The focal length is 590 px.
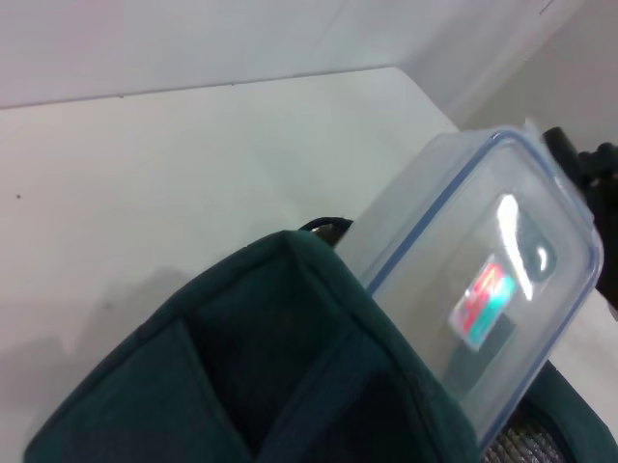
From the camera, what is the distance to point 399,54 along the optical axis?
31.18 inches

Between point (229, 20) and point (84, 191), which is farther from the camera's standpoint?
point (229, 20)

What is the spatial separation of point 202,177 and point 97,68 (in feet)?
0.350

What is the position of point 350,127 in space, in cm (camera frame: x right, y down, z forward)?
(5.2, -11.7, 64.5)

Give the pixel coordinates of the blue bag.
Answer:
[260,385]

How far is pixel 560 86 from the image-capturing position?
1394 mm

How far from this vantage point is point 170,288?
0.378 metres

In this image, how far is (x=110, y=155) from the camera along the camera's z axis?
41.8 cm

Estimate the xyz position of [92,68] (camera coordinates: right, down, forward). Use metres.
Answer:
(-0.146, -0.115, 0.411)

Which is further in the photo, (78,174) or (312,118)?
(312,118)

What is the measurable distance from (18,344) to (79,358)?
0.031 m

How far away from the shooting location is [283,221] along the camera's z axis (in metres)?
0.485

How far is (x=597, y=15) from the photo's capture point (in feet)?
4.307

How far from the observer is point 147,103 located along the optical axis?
47.4cm

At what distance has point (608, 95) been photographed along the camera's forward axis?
1353 mm

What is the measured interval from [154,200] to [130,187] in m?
0.018

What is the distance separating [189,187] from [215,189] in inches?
0.91

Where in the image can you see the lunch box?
(483, 288)

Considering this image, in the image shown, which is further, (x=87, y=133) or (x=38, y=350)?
(x=87, y=133)
